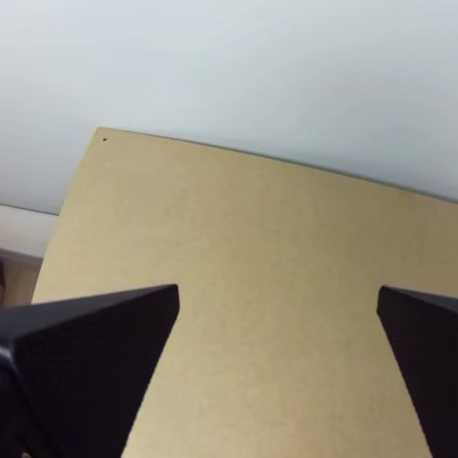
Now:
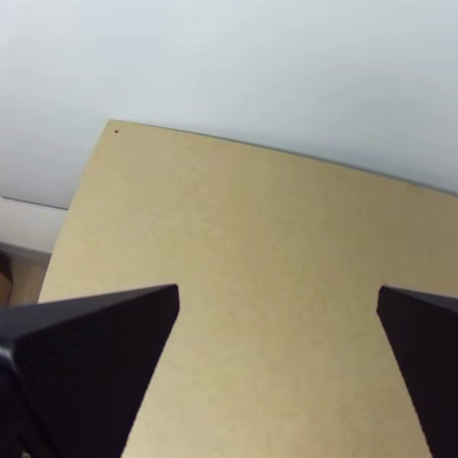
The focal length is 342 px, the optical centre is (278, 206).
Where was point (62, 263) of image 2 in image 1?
[52, 274]
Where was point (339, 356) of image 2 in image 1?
[329, 364]
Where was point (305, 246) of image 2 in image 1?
[294, 254]
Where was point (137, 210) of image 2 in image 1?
[125, 220]
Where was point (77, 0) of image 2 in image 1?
[64, 7]
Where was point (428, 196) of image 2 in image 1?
[418, 201]
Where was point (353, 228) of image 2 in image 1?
[343, 235]
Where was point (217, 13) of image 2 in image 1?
[205, 20]
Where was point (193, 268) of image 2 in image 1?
[182, 278]
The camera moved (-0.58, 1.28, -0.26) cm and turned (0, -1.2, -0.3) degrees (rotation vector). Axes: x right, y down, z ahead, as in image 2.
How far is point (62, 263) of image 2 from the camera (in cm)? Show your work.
Same point in image 1: (52, 274)
Lens distortion: too large to triangulate
Depth ≈ 38.2 cm
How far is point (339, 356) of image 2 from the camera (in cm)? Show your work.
Same point in image 1: (329, 364)
Lens distortion: too large to triangulate
Depth ≈ 42.3 cm
